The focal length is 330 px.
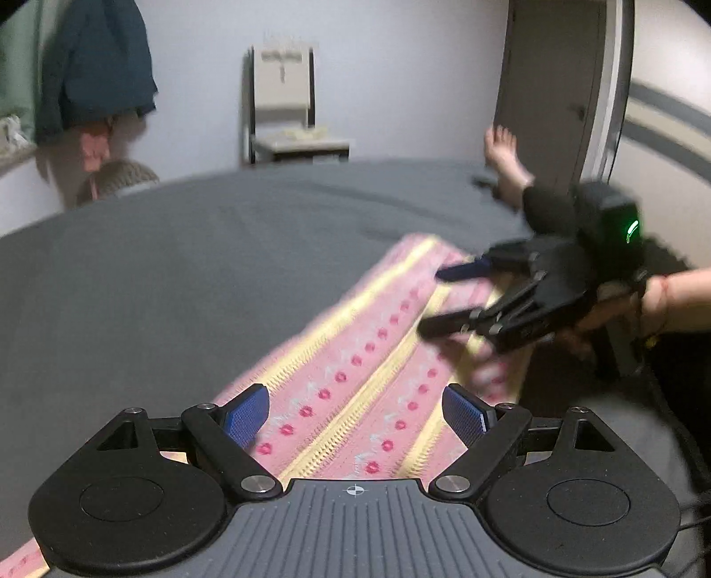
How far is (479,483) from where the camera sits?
0.062 meters

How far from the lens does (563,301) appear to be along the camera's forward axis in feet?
0.569

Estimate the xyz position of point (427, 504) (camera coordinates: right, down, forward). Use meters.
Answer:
(0.014, 0.036, 0.055)

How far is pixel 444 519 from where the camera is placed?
0.051m

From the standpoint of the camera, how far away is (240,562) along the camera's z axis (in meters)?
0.042

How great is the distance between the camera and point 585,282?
0.569ft

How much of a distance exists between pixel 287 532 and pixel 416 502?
25 millimetres

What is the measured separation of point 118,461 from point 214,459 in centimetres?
2.5

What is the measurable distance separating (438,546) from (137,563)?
5.2 cm

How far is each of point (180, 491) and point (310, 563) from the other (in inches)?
1.20

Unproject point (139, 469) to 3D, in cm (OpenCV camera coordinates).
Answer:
(-4.7, 3.4, 5.7)

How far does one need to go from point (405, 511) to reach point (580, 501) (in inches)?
1.47

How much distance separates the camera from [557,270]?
0.629 feet

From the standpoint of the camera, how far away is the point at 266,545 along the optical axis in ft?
0.151

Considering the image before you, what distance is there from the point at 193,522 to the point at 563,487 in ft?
0.238

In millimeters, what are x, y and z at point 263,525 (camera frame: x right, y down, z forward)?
(-16, 38, 50)

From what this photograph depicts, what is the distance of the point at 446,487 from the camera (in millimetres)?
63

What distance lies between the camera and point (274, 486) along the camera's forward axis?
6.3cm
